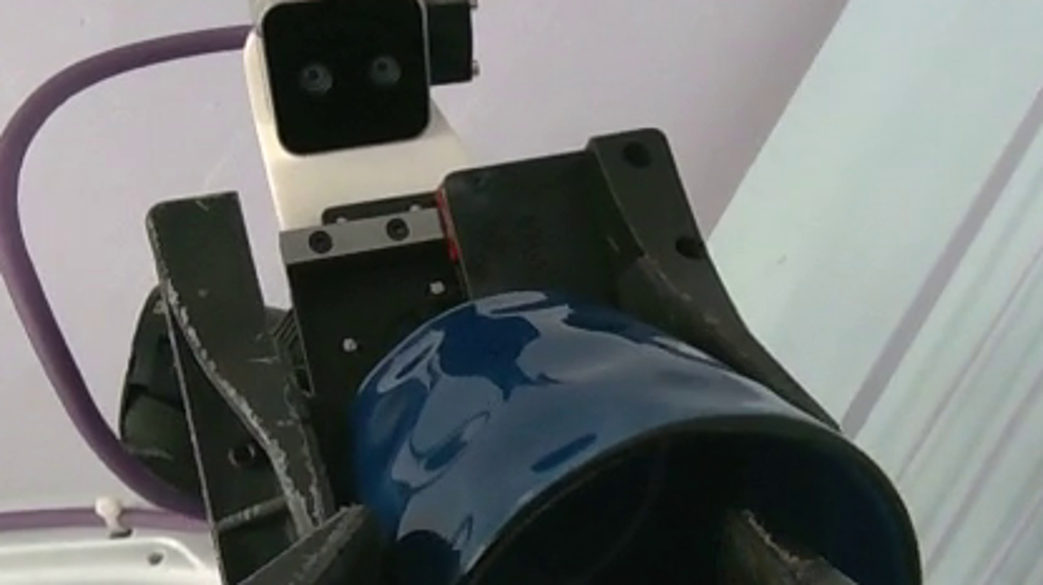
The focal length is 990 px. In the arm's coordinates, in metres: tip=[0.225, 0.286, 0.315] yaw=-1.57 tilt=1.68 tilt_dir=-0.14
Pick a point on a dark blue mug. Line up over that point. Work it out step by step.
Dark blue mug: at (556, 458)
Where the gripper would land: below the image
Gap right in the image ≈ 0.015 m
Gap up in the image ≈ -0.005 m (as if seen from straight overhead; perspective puts the point's pixel above the landing spot)
Image right, in the arm's axes = (cos(yaw), sin(yaw)) = (cos(-1.57), sin(-1.57)) = (0.001, -1.000)
Image up, in the arm's axes = (-sin(yaw), cos(yaw)) = (1.000, 0.001)
Move = gap right · image right + gap up · image up = 0.015 · (0.001, -1.000) + (-0.005) · (1.000, 0.001) = (-0.005, -0.015) m
New position = tip + move = (0.225, 0.286) + (-0.005, -0.015) = (0.220, 0.271) m
Distance to move = √((-0.005)² + (-0.015)²) = 0.016 m
Lined up before moving (within 0.02 m)? 0.016 < 0.02, so yes
